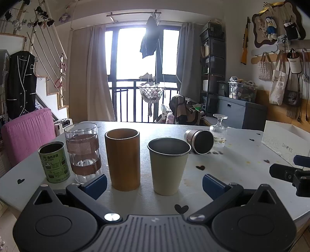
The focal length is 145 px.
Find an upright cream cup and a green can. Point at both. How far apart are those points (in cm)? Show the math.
Upright cream cup: pixel (168, 166), depth ≈ 25.0 cm
Green can: pixel (54, 163), depth ≈ 27.3 cm
Offset across the image ≈ 25.5 cm
Depth offset = 27.3 − 25.0 = 2.3 cm
Straight-line distance = √(offset across the image² + depth offset²) = √(25.5² + 2.3²) = 25.6 cm
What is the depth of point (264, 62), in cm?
113.5
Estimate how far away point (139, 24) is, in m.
2.11
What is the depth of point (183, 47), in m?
2.20
